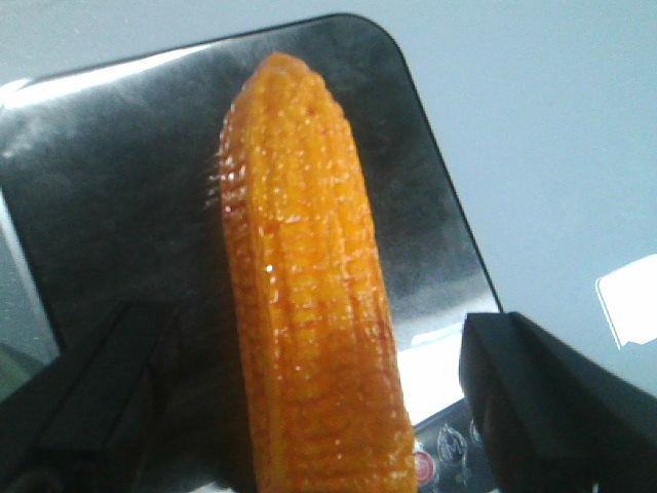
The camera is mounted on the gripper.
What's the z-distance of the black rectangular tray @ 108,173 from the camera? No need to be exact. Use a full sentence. The black rectangular tray @ 108,173 lies at roughly 15 cm from the camera.
